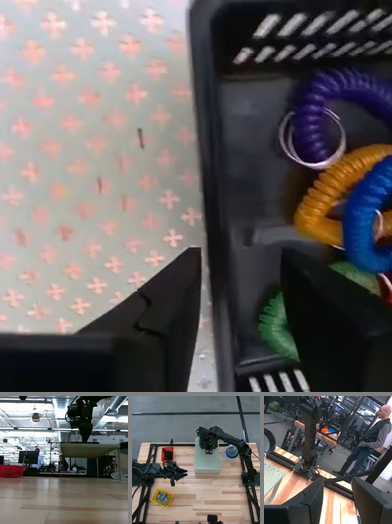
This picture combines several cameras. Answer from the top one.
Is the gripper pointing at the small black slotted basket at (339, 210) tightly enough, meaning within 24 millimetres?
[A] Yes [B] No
B
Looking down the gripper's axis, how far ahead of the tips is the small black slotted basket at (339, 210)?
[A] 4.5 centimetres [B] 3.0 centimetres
B
